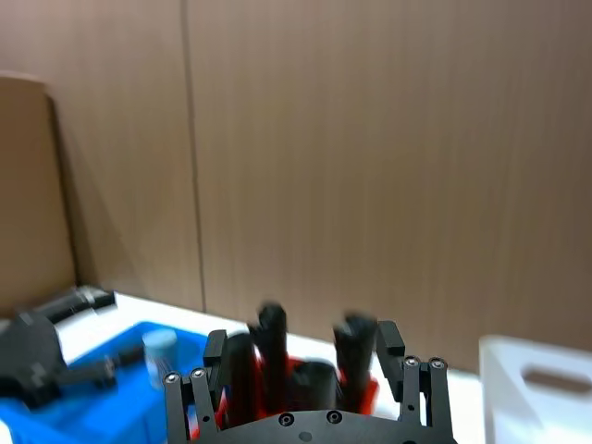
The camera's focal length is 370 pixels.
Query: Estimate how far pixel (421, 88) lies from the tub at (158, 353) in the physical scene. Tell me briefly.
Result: The distance from the tub at (158, 353) to pixel (421, 88) is 0.558 m.
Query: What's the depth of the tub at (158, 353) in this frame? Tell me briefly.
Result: In this image, the depth of the tub at (158, 353) is roughly 0.544 m.
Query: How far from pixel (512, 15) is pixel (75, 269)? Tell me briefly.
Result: Measured point to point, pixel (75, 269) and pixel (512, 15) are 1.061 m apart.
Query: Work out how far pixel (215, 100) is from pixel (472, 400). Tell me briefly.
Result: Measured in 3D, the distance from pixel (215, 100) to pixel (472, 400) is 0.664 m.
